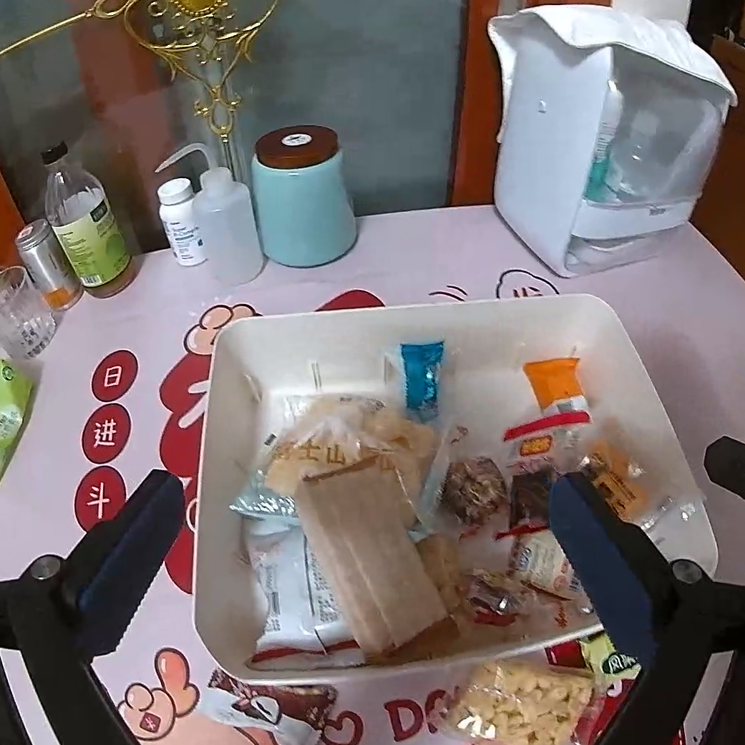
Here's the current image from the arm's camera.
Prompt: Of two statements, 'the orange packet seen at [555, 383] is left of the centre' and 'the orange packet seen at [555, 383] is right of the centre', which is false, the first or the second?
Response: The first

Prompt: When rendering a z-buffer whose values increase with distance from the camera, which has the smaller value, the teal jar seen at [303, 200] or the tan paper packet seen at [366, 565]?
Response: The tan paper packet

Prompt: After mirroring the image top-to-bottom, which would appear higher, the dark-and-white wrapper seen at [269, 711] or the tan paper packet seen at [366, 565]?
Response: The dark-and-white wrapper

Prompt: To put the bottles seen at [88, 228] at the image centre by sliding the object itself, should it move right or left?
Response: Right

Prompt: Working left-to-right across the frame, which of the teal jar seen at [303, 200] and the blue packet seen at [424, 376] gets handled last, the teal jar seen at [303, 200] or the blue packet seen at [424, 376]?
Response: The blue packet

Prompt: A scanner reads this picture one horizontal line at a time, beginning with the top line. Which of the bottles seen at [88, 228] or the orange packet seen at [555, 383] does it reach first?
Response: The bottles

